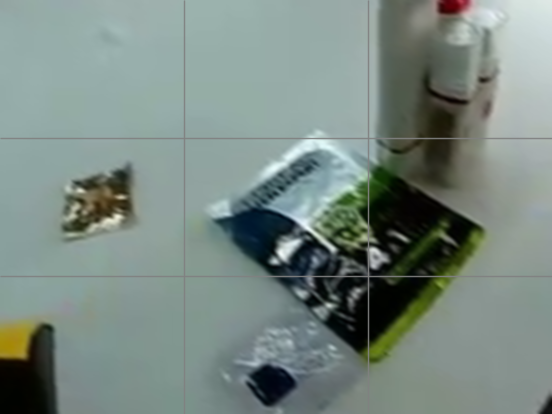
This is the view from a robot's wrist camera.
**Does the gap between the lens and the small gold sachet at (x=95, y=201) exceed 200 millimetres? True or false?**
True.

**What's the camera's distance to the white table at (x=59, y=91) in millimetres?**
470

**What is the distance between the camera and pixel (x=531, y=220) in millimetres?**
285

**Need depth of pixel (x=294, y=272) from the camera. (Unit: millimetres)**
290

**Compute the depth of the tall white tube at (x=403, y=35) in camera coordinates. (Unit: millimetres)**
233

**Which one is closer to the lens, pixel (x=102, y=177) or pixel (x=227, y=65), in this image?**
pixel (x=102, y=177)

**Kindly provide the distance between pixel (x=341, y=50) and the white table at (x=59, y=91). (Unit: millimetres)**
324

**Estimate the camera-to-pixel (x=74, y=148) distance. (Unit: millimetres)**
401

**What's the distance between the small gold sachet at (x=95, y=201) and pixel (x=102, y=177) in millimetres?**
26

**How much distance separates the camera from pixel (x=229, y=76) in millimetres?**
444

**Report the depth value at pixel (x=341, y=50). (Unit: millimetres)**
450

